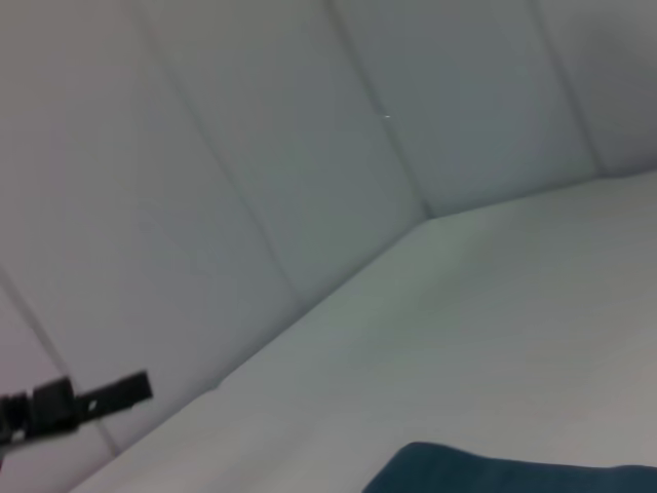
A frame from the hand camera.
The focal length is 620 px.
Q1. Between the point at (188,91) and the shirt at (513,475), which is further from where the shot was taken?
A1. point at (188,91)

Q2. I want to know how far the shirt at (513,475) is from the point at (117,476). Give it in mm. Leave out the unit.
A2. 557

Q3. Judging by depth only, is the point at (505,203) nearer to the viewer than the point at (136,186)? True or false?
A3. false

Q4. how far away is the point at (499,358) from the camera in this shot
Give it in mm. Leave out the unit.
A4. 623

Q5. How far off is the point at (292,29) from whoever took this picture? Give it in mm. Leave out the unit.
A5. 1125

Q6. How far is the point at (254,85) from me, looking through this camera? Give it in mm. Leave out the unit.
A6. 1071

